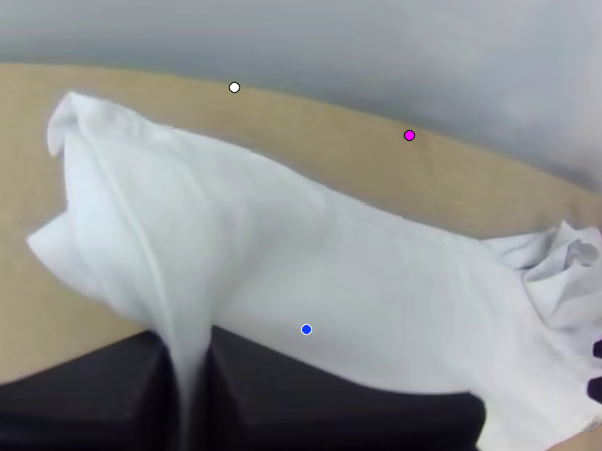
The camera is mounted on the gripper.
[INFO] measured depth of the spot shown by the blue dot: 0.248 metres
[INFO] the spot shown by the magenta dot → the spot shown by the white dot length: 0.170 metres
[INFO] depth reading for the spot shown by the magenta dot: 0.377 metres
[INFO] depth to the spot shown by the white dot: 0.320 metres
